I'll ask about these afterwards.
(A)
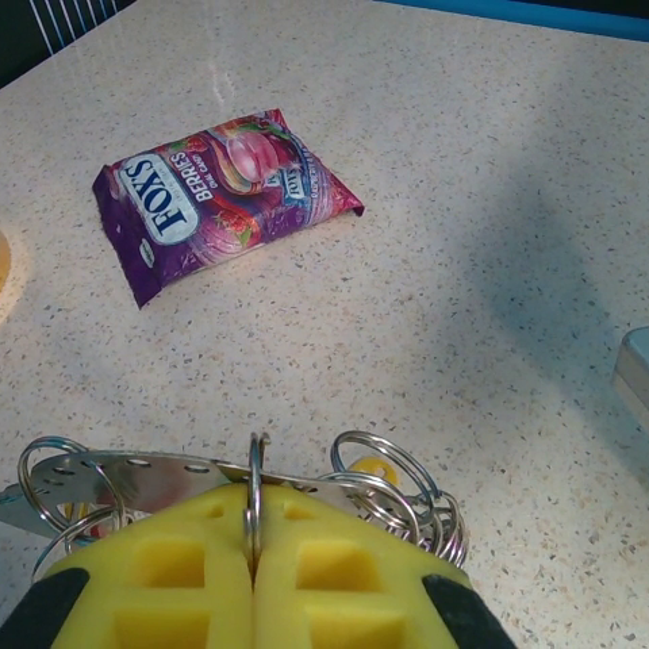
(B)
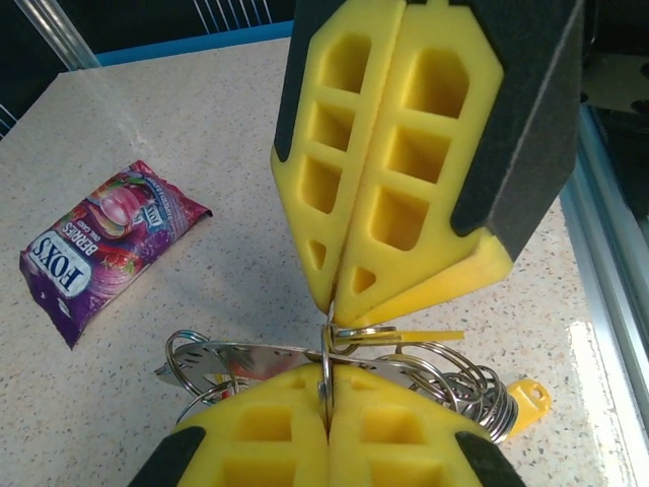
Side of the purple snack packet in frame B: left.
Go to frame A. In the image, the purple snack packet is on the left.
